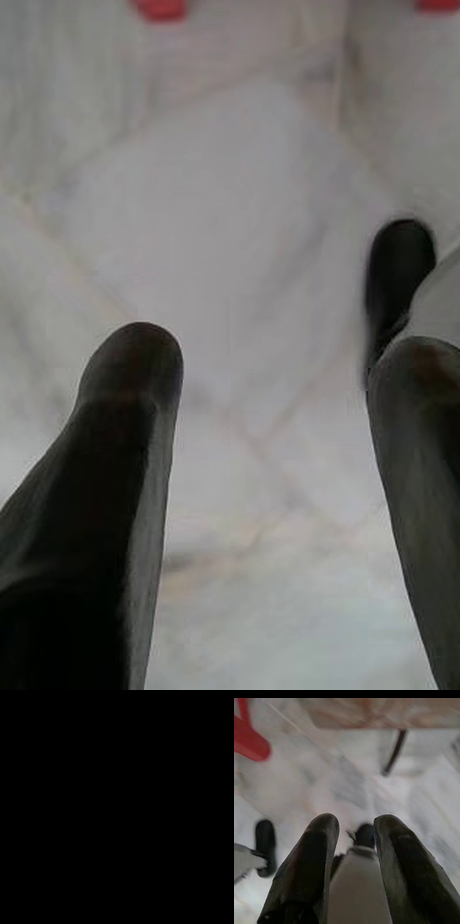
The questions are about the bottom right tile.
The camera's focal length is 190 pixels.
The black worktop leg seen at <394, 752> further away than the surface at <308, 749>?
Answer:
no
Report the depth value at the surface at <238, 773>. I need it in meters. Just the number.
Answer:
0.657
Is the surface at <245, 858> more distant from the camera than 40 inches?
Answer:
no
